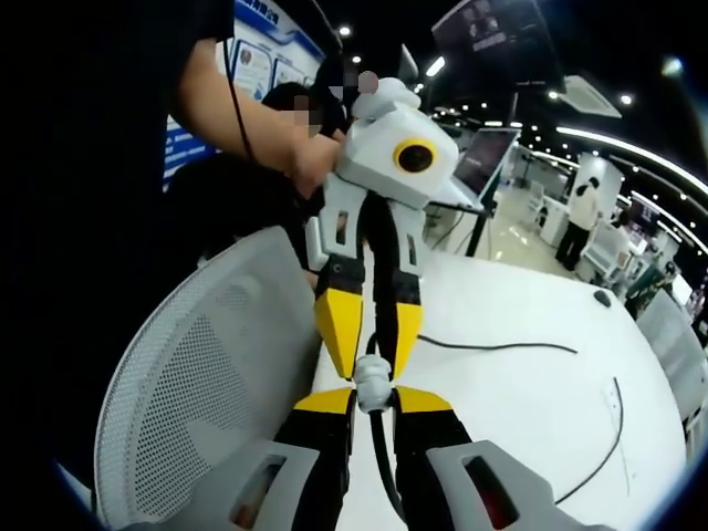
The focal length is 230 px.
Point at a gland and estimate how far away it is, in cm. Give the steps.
Pixel: (374, 382)
Endpoints: (356, 384), (391, 382)
Apparent size = √((391 - 356)² + (384 - 382)²) = 35 px
Real size ≈ 1.8 cm
Depth = focal length × real size / apparent size = 230 × 1.8 / 35 = 11.8 cm
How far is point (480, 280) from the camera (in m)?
0.532
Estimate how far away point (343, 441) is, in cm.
6.3
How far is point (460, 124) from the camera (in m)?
4.423
